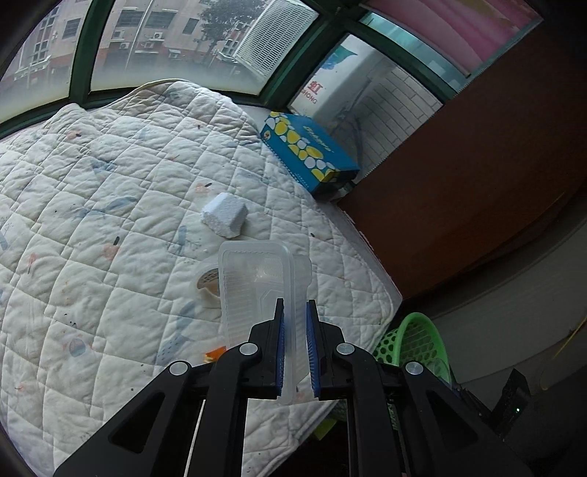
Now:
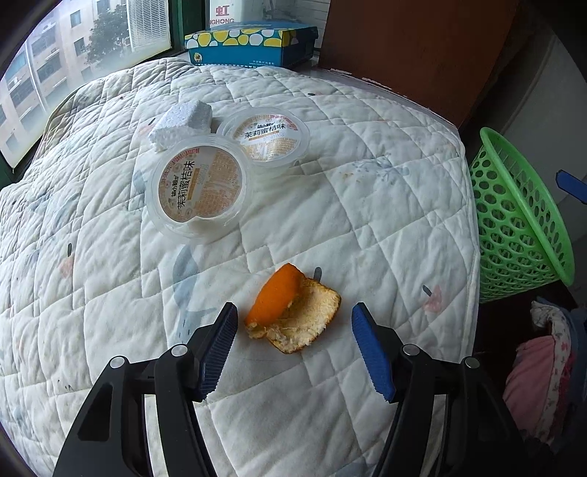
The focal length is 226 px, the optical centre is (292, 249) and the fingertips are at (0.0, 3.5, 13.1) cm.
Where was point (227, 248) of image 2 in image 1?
[213, 315]
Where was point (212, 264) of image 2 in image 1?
[202, 318]
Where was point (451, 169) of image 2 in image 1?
[364, 332]
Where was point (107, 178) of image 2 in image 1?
[162, 211]
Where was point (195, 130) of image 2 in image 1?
[231, 232]
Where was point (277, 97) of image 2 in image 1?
[290, 226]
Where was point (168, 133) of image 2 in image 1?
[216, 221]
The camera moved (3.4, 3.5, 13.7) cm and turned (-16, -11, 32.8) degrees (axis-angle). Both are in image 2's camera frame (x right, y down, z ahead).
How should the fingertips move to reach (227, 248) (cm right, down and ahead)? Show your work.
Same point in image 1: (213, 315)
Lens distortion: small
Without the rotation = (213, 315) rotated by (16, 11, -32.8) degrees = (287, 270)
Disparity in x = 287 − 227 = 60 px
Pixels from centre = 287 − 292 = -5 px
Depth = (focal length × move right − pixels from centre × move ahead) / disparity = (226 × 3.4 − (-5) × 13.7) / 60 = (768.4 − (-68.5)) / 60 = 836.9 / 60 = 13.9 cm
Right of the camera = (x − centre x) × depth / focal length = (227 − 292) × 13.9 / 226 = -4.0 cm
Down from the camera = (y − centre y) × depth / focal length = (248 − 249) × 13.9 / 226 = -0.1 cm
From the fingertips = (right, down, depth) − fingertips = (-4.0, -0.1, 13.9) − (0.0, 3.5, 13.1) = (-4.0, -3.6, 0.8) cm
Between the fingers? no
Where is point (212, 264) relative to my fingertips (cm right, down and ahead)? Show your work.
Same point in image 1: (202, 318)
Lens distortion: small
Without the rotation = (202, 318) rotated by (16, 11, -32.8) degrees = (280, 276)
Disparity in x = 280 − 212 = 68 px
Pixels from centre = 280 − 292 = -12 px
Depth = (focal length × move right − pixels from centre × move ahead) / disparity = (226 × 3.4 − (-12) × 13.7) / 68 = (768.4 − (-164.4)) / 68 = 932.8 / 68 = 13.7 cm
Right of the camera ≈ -5.1 cm
Down from the camera ≈ 1.0 cm
From the fingertips = (right, down, depth) − fingertips = (-5.1, 1.0, 13.7) − (0.0, 3.5, 13.1) = (-5.1, -2.5, 0.6) cm
Between the fingers? no
